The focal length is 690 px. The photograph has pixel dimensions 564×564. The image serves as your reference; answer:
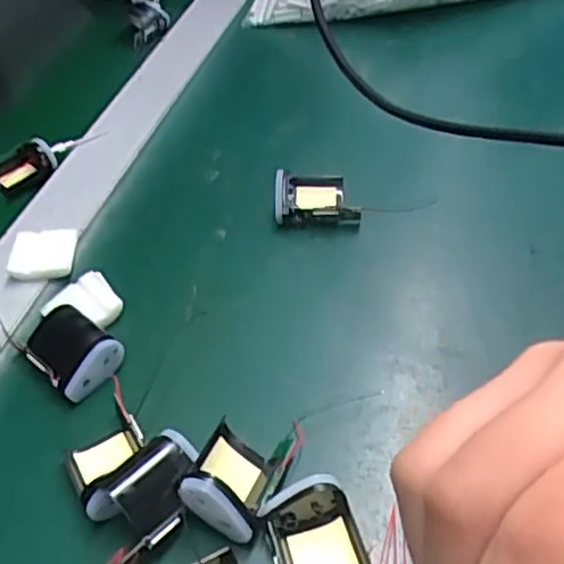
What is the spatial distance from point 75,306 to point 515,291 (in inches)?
9.99

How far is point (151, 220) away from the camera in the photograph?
43.3 centimetres

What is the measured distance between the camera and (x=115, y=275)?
398 mm

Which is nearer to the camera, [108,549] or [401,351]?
[108,549]

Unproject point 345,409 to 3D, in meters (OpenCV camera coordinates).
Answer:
(0.030, 0.061, 0.328)

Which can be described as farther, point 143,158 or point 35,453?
point 143,158

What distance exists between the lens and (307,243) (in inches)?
16.47

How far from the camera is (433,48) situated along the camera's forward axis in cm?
60.8

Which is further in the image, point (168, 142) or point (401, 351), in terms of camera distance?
point (168, 142)

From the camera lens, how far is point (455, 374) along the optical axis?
346 millimetres

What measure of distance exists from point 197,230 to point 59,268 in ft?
0.280

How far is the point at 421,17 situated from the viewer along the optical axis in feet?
2.041

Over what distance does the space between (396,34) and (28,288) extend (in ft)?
1.280

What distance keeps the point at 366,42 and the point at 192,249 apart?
0.304m

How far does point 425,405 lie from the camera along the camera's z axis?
0.336 meters

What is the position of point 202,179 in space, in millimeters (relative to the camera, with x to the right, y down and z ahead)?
(-53, -69, 462)

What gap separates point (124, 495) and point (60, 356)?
0.092 m

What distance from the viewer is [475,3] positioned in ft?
2.058

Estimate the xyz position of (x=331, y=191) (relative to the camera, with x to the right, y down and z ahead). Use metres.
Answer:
(0.031, -0.058, 0.440)

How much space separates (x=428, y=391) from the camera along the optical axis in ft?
1.114

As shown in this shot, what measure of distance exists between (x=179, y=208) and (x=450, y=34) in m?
0.323

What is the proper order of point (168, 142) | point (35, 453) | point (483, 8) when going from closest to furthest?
point (35, 453) → point (168, 142) → point (483, 8)

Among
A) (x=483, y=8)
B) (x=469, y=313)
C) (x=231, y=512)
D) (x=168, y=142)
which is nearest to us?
(x=231, y=512)
